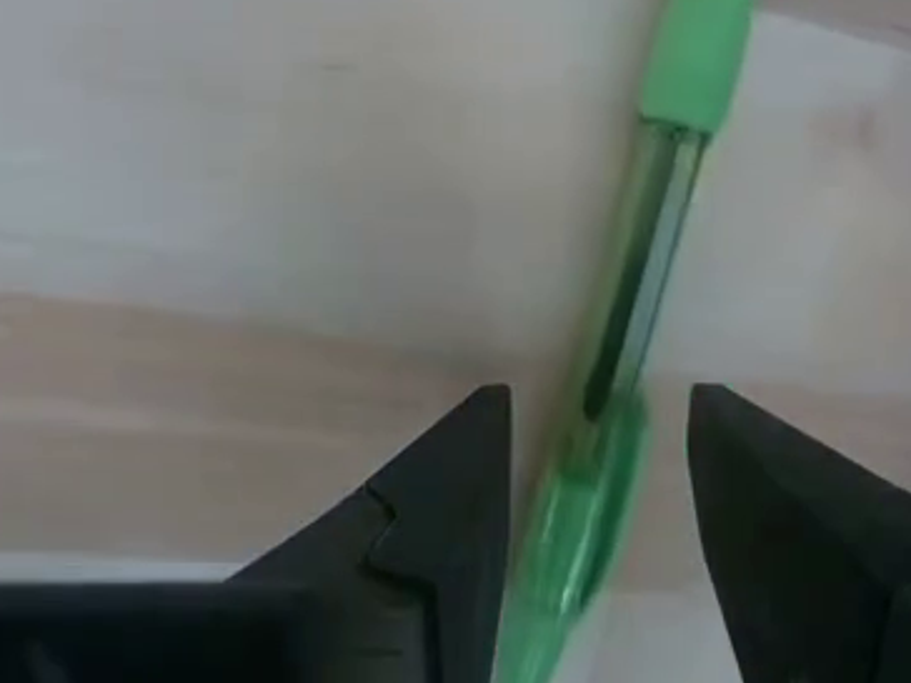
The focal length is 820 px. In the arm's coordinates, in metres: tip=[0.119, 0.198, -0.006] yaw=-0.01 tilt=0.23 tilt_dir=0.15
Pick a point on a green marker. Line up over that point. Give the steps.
Green marker: pixel (699, 51)
Going straight down, the gripper lands at: (591, 397)
Offset right in the image ~ 0.013 m
Offset up in the image ~ 0.047 m
Image right, in the arm's axes = (cos(yaw), sin(yaw)) = (cos(-0.01), sin(-0.01)) = (1.000, -0.010)
Image up, in the arm's axes = (-sin(yaw), cos(yaw)) = (0.010, 1.000)
Move = offset right * image right + offset up * image up = 0.013 * (1.000, -0.010) + 0.047 * (0.010, 1.000) = (0.013, 0.047) m
Target = tip + move = (0.119, 0.198) + (0.013, 0.047) = (0.132, 0.245) m
Length of the move = sqrt(0.013**2 + 0.047**2) = 0.049 m
Lined up already (within 0.02 m)? 0.049 >= 0.02, so no
